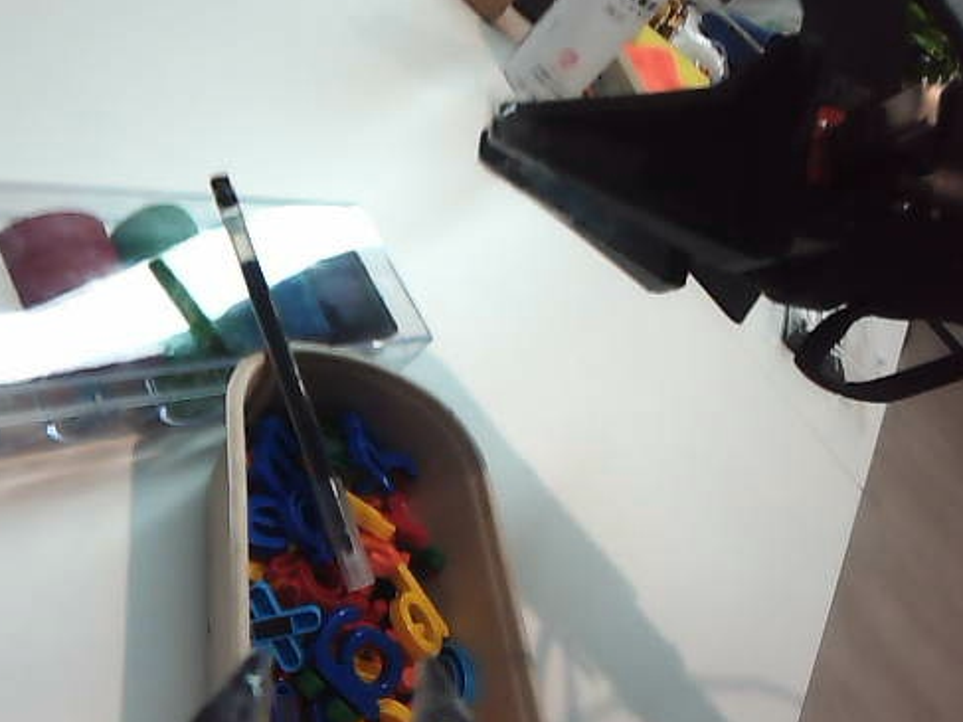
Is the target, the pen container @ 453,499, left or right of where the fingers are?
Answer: right
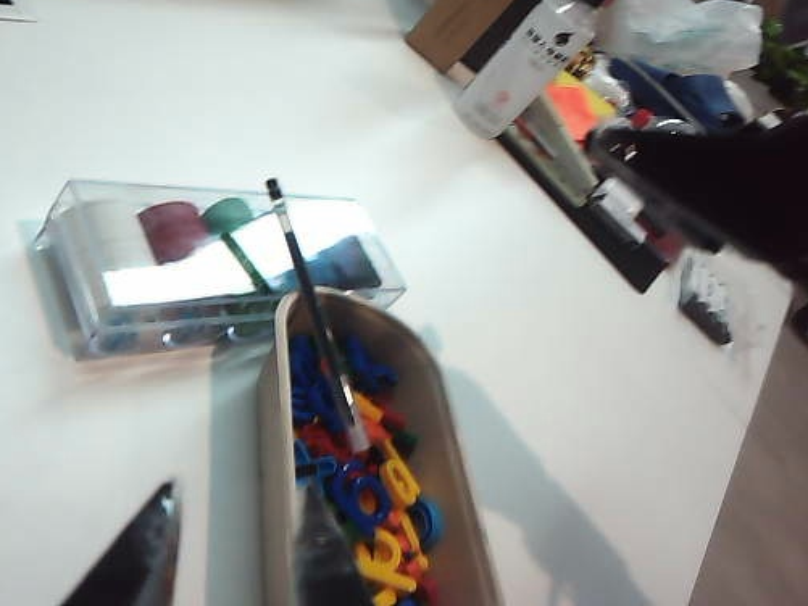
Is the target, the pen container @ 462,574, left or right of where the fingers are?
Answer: right
